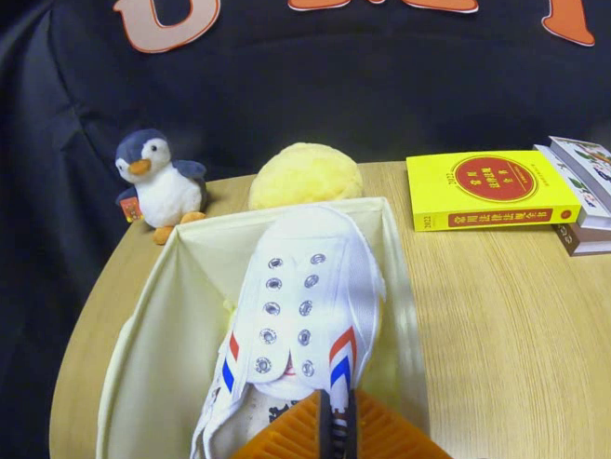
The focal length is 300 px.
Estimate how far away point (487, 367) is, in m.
0.280
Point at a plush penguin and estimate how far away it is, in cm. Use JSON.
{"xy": [167, 182], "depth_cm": 44.4}
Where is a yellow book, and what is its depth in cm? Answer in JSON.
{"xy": [478, 189], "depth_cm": 40.2}
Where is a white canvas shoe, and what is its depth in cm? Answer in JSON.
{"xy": [296, 347], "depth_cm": 14.8}
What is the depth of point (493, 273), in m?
0.365
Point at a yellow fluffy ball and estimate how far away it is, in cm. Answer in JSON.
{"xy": [312, 173], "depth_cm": 37.4}
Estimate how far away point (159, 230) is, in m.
0.497
